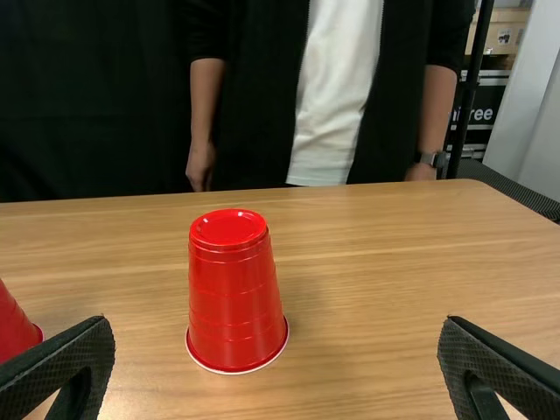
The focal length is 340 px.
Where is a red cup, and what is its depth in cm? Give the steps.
Position in the image: (238, 325)
Edge pixels: (237, 209), (237, 373)
Size in the image = 373 − 209 = 164 px
Physical size ≈ 13.5 cm
Distance = focal length × physical size / size in the image = 340 × 13.5 / 164 = 28.0 cm
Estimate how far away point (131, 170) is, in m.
0.748
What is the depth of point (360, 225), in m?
0.503
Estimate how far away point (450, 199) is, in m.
0.578
